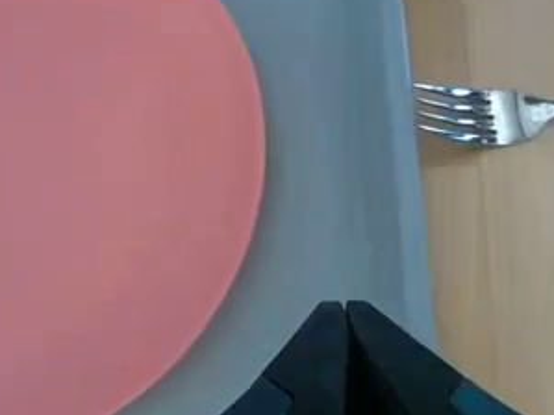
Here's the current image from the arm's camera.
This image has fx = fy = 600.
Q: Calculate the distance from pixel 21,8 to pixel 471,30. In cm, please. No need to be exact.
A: 21 cm
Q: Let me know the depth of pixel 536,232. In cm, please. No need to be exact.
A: 26 cm
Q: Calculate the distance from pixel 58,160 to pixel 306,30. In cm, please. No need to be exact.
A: 13 cm
